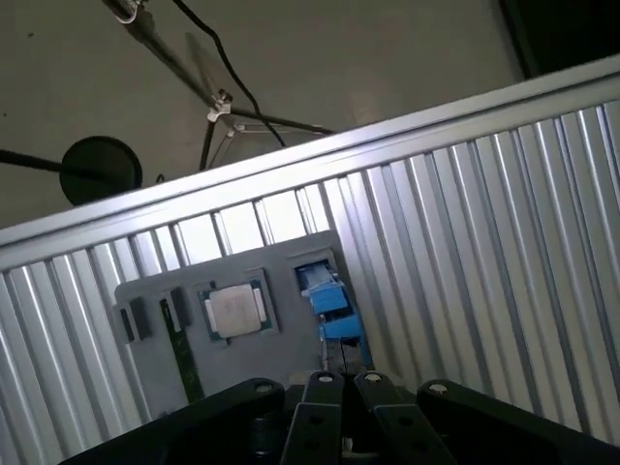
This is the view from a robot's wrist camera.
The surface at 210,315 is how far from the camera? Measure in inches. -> 13.0
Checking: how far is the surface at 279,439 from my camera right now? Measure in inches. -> 3.9
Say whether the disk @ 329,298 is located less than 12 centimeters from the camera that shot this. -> No.
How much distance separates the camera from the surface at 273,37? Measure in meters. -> 1.147
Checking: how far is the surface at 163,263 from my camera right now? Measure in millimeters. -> 345
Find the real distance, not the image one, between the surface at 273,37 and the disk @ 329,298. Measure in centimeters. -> 114.8
